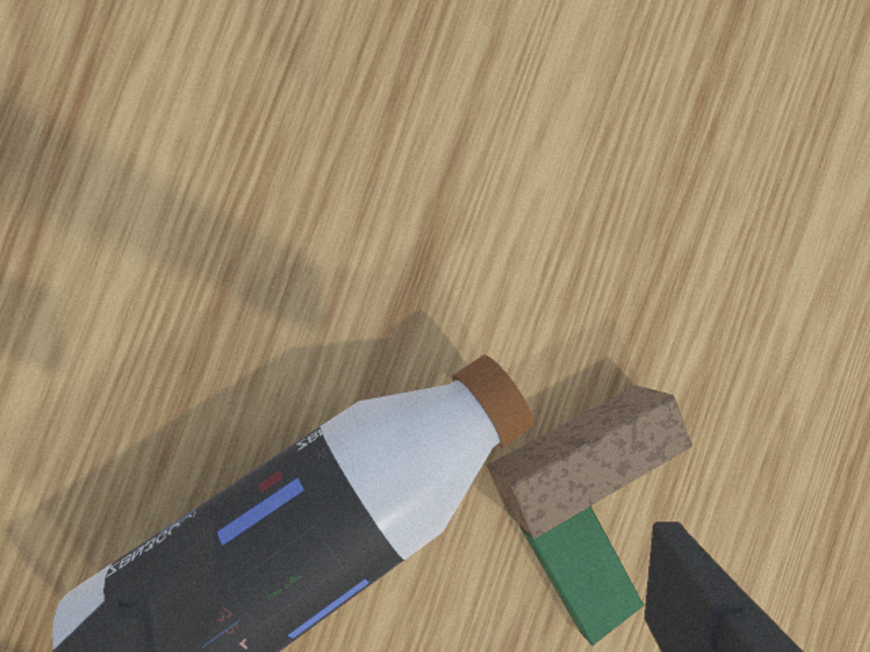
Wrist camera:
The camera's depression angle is 75°.
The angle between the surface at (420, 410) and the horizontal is 56°.
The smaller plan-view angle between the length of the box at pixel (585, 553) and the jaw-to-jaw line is 60°.
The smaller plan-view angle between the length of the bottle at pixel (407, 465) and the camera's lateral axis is 32°.
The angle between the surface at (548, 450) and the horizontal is 90°.
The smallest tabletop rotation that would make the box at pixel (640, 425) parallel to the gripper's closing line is 24°.
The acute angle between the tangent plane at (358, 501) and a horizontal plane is 16°.
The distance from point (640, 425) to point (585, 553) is 58 mm.
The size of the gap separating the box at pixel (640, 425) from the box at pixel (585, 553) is 4 mm.
